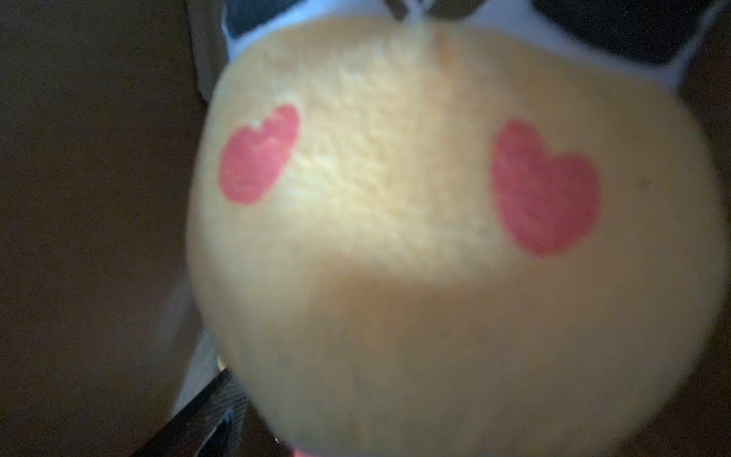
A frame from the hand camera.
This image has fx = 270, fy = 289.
Of point 548,445 and point 214,384, the one with the larger depth is point 214,384.
The straight-line distance between point 499,451 and point 223,443 is 77 millimetres.
The image puts point 499,451 at a depth of 53 millimetres.
The distance from the camera to point 320,16 is 57 millimetres.
